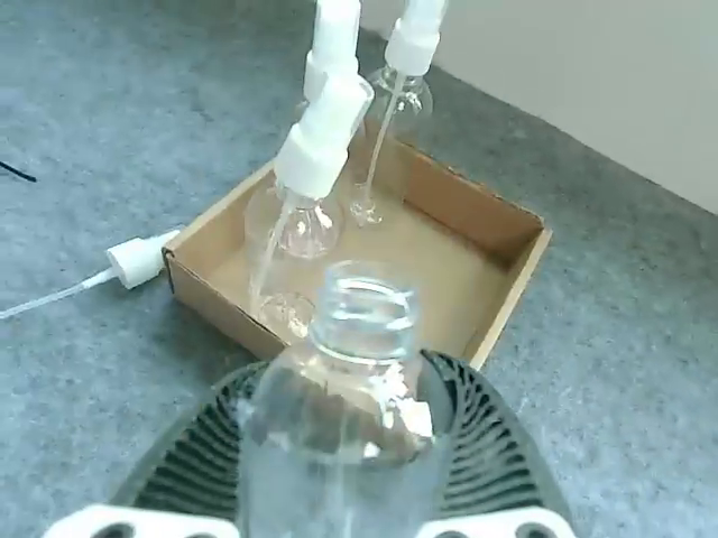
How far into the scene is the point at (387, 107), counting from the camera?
26.1 centimeters
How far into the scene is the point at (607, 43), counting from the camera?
37.2 centimeters
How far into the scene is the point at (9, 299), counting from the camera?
25.0 centimeters
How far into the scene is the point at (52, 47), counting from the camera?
36.5 centimeters
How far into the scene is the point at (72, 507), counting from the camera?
20.5 centimeters
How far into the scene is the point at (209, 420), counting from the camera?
9.4 centimeters
